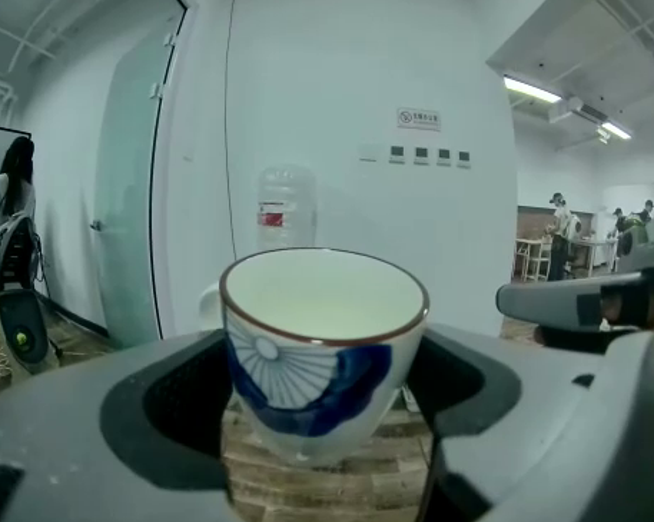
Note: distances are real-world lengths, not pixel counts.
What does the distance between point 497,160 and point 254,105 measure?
4.872ft

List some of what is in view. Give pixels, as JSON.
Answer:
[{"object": "cup", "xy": [322, 339]}]

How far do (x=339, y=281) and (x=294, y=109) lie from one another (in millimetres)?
1197

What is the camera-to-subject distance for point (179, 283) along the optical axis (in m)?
1.054

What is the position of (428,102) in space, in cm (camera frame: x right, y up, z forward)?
(59.7, 88.0, 95.7)

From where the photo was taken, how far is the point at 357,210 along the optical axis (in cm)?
108.8

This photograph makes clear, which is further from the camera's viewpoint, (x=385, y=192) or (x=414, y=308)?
(x=385, y=192)

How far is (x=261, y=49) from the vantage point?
87.4 centimetres

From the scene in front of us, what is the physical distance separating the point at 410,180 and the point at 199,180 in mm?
1169

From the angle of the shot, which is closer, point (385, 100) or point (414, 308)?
point (414, 308)

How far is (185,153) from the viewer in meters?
0.936

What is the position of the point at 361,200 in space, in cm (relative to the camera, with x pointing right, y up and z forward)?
(18.0, 30.8, 107.8)

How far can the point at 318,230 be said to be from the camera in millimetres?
1108

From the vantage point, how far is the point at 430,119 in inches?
38.59

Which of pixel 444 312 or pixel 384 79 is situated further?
pixel 444 312

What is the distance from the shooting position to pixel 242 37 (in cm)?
84.6

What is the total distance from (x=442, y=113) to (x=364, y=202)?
28.24 inches

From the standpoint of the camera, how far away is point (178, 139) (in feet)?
2.837
